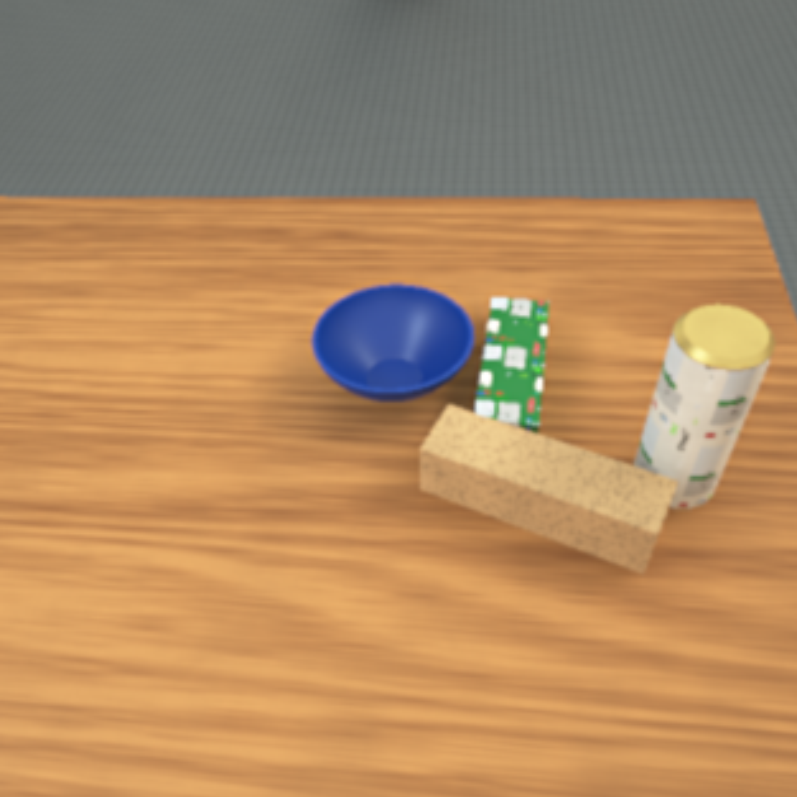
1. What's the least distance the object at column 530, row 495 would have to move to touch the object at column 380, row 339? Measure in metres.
about 0.020 m
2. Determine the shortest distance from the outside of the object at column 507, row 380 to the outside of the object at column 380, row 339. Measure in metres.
about 0.012 m
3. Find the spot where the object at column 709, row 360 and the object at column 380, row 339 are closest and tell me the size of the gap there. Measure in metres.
about 0.129 m
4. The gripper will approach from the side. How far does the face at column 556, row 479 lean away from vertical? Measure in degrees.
about 89°
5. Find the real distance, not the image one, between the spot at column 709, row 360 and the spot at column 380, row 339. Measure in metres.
about 0.271 m
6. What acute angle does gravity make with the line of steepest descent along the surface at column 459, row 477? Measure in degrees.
about 1°
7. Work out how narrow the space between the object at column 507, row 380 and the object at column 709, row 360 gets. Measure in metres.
about 0.066 m
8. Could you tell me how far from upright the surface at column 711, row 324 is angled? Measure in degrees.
about 90°
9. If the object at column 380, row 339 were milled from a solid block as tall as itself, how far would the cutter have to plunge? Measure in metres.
about 0.044 m
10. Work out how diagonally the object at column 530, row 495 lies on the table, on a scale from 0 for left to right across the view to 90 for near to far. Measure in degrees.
about 27°
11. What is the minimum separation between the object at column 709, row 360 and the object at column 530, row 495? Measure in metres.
about 0.010 m
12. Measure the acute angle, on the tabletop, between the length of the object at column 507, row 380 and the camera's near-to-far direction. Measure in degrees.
about 11°
